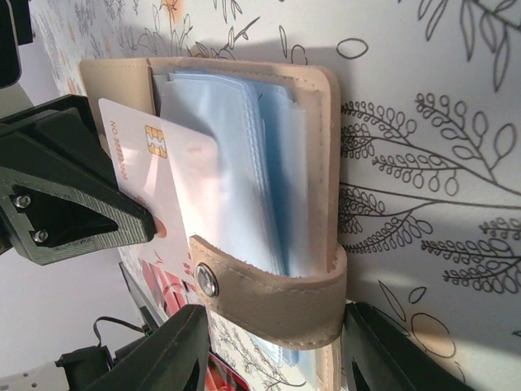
Operator: my fingertips and the pale VIP card located at 132,126, less than 0.05 metres apart?
Robot: no
Operator: Tell me how the hand must move, in its own frame, to be at the card holder located at 288,308. Measure in metres. Digits only. Positive means right and up and forward.
Robot: (0.002, 0.013, -0.009)
